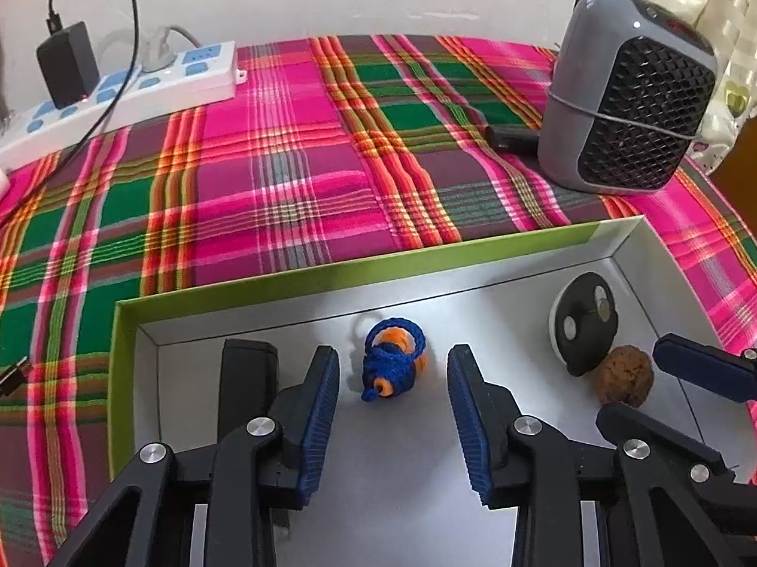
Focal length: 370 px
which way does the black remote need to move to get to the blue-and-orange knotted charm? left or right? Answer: left
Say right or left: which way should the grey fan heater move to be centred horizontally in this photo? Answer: left
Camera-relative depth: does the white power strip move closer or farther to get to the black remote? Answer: closer
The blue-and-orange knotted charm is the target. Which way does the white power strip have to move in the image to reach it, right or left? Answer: right
